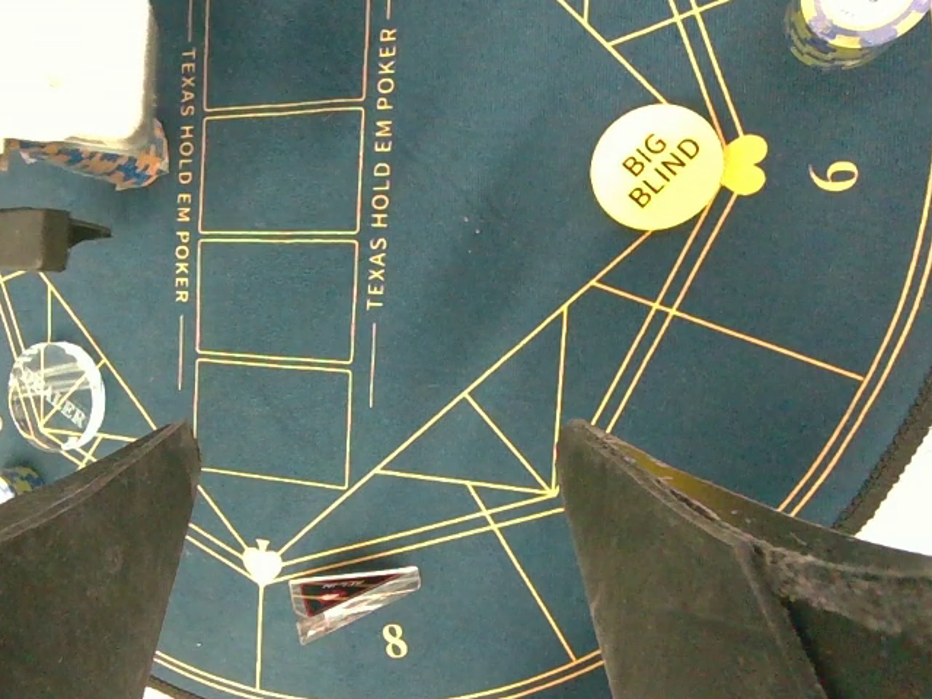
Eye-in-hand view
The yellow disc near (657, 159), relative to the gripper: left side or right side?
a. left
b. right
b
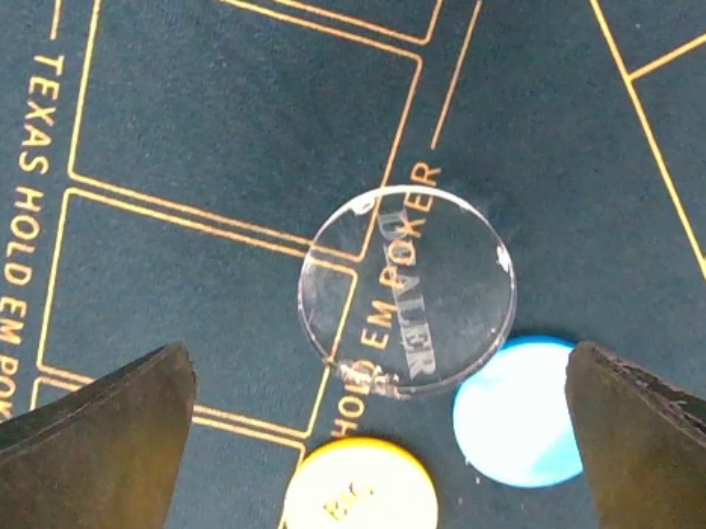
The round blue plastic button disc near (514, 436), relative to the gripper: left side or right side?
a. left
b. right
b
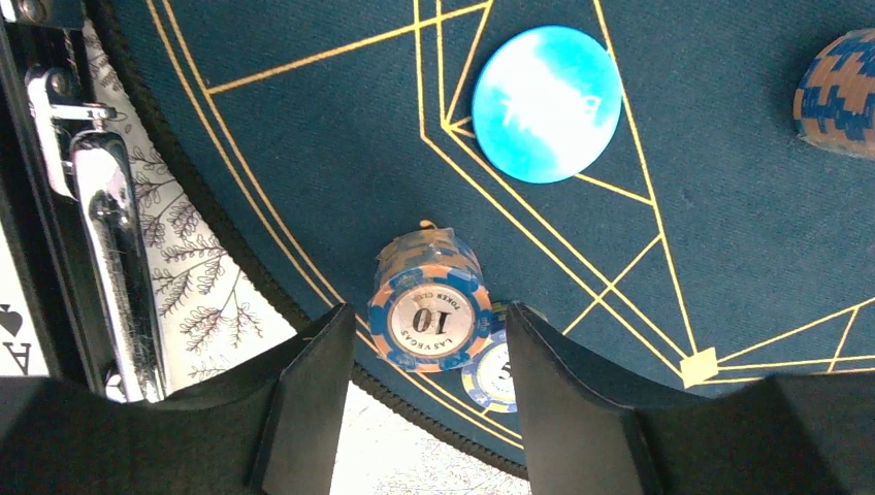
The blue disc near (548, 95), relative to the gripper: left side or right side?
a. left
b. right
b
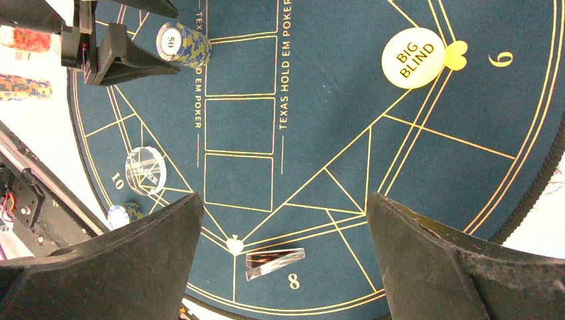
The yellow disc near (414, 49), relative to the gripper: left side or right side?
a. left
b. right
b
